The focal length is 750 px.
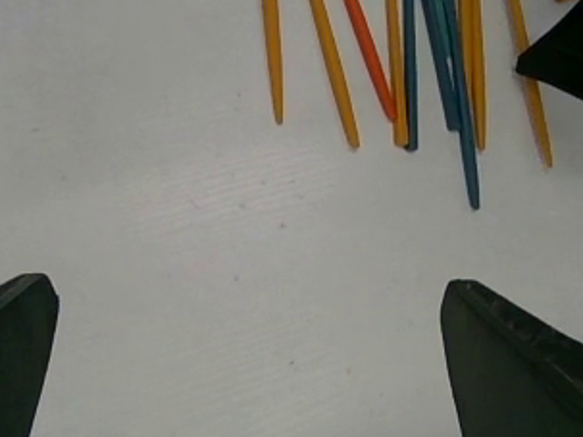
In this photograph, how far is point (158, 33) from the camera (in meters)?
0.389

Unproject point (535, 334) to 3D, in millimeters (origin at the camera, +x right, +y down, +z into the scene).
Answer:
(36, 17, 111)

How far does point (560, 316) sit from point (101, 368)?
297mm

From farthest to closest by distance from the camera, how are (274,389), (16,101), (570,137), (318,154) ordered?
(570,137)
(318,154)
(274,389)
(16,101)

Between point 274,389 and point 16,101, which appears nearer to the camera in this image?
point 16,101

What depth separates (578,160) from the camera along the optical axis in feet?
1.685

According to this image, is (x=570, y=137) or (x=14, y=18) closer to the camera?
(x=14, y=18)

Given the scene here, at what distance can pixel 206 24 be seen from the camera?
40.2 centimetres

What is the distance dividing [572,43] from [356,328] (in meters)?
0.209

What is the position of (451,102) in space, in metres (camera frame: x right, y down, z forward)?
(0.098, -0.071, 0.466)

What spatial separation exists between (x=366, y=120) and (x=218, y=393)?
0.580ft

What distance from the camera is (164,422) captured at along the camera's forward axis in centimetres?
36.8

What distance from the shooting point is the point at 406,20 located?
0.459 m

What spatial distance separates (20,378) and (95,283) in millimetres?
233

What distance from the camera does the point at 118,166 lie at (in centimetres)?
37.2

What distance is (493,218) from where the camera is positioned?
18.68 inches

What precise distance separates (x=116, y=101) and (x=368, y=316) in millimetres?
181

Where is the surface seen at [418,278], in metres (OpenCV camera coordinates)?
(0.074, 0.035, 0.444)

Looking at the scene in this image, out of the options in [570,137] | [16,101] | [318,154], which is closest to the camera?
[16,101]

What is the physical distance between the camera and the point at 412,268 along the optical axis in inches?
17.45

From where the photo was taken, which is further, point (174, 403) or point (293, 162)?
point (293, 162)

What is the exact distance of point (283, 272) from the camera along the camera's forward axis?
40.6 centimetres

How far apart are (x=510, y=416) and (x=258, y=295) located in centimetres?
29.3
